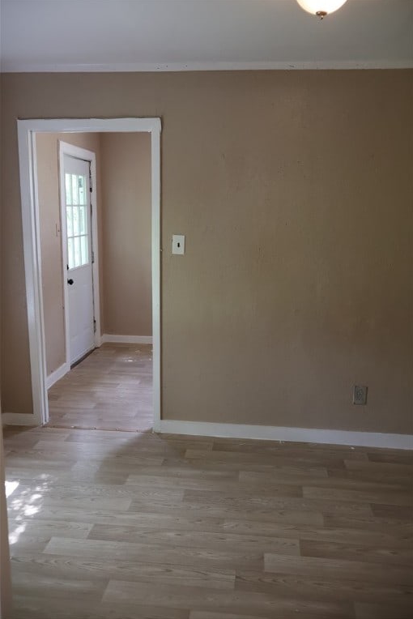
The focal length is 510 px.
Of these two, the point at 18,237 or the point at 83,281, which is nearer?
the point at 18,237

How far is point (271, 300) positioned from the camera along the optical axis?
3.41 m

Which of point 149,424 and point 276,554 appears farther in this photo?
point 149,424

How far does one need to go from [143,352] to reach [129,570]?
3398 millimetres

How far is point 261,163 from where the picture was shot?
10.8 ft

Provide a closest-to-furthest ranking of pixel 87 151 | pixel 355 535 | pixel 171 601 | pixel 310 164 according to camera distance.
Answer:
1. pixel 171 601
2. pixel 355 535
3. pixel 310 164
4. pixel 87 151

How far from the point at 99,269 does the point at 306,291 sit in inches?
117

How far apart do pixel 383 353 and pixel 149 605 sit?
2124mm

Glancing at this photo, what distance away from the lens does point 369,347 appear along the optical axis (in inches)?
133

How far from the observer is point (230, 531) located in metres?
2.54

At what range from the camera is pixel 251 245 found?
11.0 feet

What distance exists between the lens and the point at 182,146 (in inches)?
130

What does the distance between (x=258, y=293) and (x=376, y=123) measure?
1.29 meters

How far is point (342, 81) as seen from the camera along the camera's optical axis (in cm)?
314

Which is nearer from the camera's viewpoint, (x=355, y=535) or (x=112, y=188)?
(x=355, y=535)

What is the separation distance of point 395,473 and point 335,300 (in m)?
1.13

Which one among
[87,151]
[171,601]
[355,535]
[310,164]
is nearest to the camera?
[171,601]

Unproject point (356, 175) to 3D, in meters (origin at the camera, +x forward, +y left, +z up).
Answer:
(3.22, -0.95, 0.85)

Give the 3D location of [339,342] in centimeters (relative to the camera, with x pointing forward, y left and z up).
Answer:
(340, -89, -22)

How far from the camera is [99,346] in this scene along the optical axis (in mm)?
5738

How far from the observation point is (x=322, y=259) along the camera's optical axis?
10.9ft

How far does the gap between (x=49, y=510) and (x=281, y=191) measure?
2.33 m

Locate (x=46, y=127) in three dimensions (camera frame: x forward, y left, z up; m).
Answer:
(3.37, 1.06, 1.20)
